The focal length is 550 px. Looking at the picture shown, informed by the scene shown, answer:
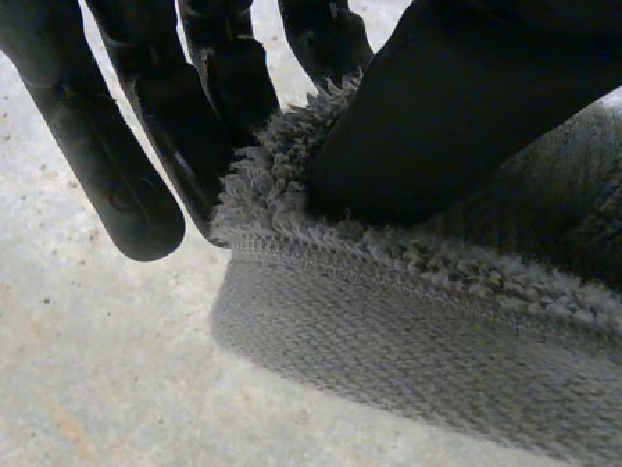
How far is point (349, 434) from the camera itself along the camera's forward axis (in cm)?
64.9

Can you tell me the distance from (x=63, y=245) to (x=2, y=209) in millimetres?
107

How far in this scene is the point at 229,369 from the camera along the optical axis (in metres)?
0.675

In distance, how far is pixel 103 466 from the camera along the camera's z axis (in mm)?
626

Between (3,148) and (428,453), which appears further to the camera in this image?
(3,148)

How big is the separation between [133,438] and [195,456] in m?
0.078

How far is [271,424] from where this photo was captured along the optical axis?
65.0 centimetres

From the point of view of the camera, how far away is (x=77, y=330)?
2.245 feet

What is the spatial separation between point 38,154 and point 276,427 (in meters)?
0.510

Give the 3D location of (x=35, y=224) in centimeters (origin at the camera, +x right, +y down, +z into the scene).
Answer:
(-37.9, -1.2, 73.5)

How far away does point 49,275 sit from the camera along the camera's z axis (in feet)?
2.327

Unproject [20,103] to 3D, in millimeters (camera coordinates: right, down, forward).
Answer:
(-435, -194, 803)

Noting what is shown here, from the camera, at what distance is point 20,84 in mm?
814

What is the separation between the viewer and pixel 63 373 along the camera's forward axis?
0.664m

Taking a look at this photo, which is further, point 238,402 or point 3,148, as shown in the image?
point 3,148

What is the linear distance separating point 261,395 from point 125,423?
168 mm

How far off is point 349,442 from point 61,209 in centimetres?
49.4

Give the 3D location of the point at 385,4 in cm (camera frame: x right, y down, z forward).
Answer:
(11.8, -36.5, 88.6)

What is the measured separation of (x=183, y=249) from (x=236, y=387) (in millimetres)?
196

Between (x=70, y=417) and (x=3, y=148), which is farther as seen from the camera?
(x=3, y=148)

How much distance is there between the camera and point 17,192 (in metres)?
0.751
